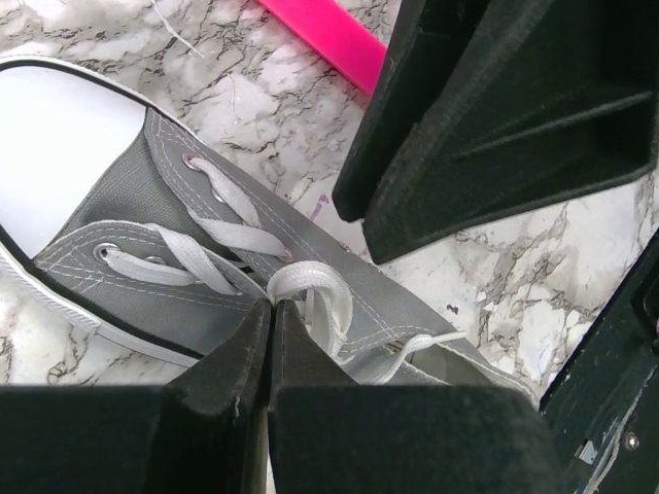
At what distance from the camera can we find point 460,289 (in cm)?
28.4

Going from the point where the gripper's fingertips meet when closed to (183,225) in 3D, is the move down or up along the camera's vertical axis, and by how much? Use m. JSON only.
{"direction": "up", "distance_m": 0.028}

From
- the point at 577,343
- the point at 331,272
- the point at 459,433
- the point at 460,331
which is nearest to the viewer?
the point at 459,433

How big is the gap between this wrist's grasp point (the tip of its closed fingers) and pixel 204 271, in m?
0.030

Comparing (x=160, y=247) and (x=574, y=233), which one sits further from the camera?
(x=574, y=233)

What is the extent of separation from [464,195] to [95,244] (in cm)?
12.1

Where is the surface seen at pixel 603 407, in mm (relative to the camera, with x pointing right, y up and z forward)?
(199, -116, 335)

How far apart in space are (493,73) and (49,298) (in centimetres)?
15.8

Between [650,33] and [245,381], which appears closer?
[245,381]

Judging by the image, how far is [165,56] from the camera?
0.211 metres

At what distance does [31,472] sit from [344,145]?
0.240 m

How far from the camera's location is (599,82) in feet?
0.404

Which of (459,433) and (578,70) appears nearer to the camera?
(459,433)

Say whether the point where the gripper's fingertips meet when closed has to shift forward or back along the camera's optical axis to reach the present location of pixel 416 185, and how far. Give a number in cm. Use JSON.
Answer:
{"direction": "back", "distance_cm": 2.5}

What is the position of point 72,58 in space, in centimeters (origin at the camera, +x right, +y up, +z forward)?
(-11.4, 8.4, 19.0)

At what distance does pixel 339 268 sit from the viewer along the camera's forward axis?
0.182 metres

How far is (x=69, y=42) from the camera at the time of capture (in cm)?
19.1

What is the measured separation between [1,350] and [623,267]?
0.420 m

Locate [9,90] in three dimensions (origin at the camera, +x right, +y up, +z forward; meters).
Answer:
(-0.106, 0.052, 0.140)

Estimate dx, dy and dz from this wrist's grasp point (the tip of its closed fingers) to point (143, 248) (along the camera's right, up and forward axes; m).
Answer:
(-0.047, 0.020, 0.004)

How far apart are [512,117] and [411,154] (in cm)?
2.9

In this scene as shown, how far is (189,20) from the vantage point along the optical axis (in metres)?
0.220

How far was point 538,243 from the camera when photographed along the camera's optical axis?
12.83 inches

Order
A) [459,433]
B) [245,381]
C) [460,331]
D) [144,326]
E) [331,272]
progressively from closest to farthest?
[459,433] < [245,381] < [331,272] < [144,326] < [460,331]

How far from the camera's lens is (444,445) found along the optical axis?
32 mm

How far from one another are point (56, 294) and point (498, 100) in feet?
0.511

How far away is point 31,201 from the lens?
5.56 inches
